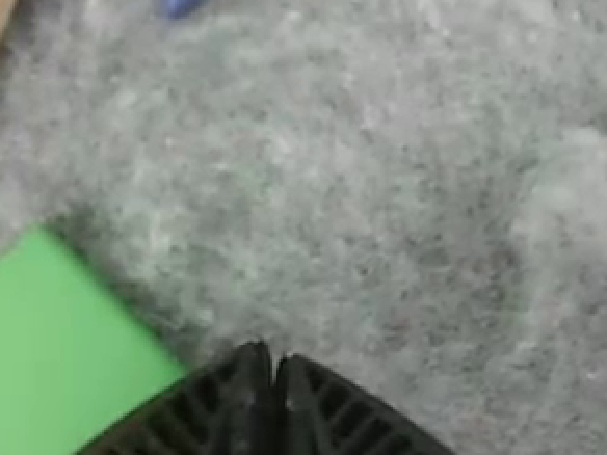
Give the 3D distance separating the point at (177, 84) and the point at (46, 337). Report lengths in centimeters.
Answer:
Roughly 3.8 cm
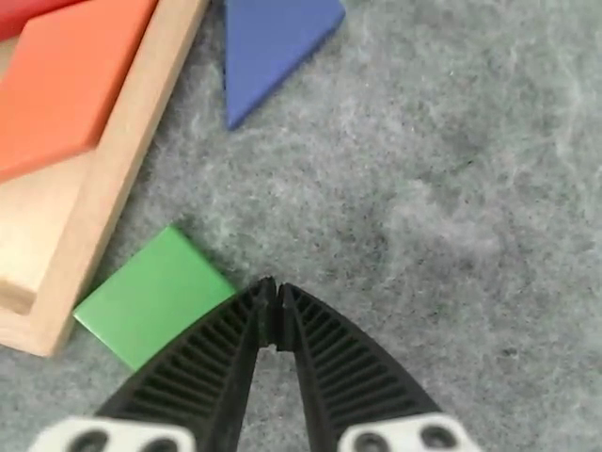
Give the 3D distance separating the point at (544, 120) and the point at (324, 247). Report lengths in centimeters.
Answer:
Roughly 8.2 cm
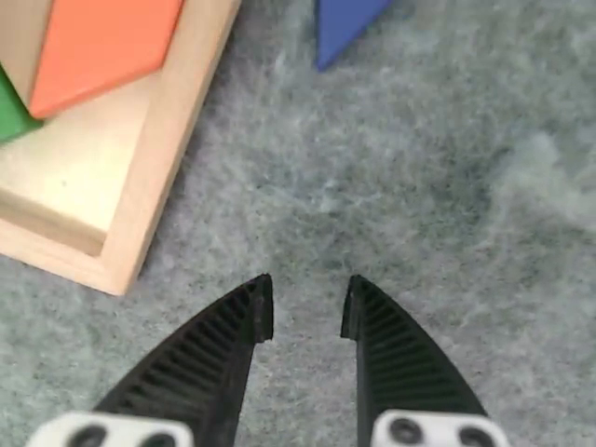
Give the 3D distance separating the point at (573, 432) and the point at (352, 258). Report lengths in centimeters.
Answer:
Roughly 10.4 cm
